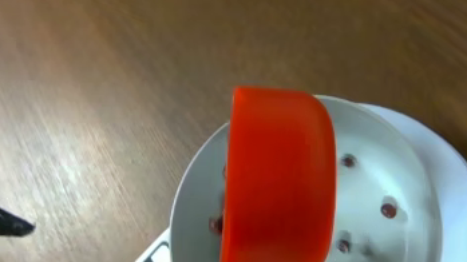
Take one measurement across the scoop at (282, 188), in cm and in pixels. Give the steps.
Actual size ≈ 2.6 cm
Edges: (226, 184), (334, 192)
Size in pixels = √((334 − 226)² + (192 − 184)²) = 108 px
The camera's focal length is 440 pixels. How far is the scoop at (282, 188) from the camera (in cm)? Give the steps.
Distance from the camera = focal length × actual size ÷ size in pixels = 440 × 2.6 ÷ 108 = 10.6 cm
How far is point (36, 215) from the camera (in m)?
0.38
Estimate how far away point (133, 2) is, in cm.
40.7
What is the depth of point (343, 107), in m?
0.19
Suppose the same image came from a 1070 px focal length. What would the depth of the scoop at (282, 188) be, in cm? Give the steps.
Distance from the camera = focal length × actual size ÷ size in pixels = 1070 × 2.6 ÷ 108 = 25.8 cm
